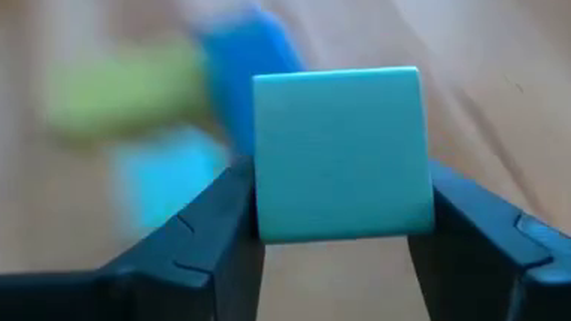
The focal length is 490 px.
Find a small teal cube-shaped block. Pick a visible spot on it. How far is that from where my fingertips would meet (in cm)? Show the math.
Where the fingertips would meet: at (342, 173), depth: about 10.9 cm
Small teal cube-shaped block: at (342, 169), depth: about 8.3 cm
Ahead = object depth - fingertip depth = 8.3 - 10.9 = -2.6 cm
Right of the fingertips: about -0.3 cm
Down from the fingertips: about -0.5 cm
Total distance = sqrt(ahead^2 + right^2 + down^2) = sqrt((-2.6)^2 + (-0.3)^2 + (-0.5)^2) = 2.7 cm
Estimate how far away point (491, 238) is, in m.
0.067
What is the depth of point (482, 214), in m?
0.075
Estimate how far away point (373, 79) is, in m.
0.086
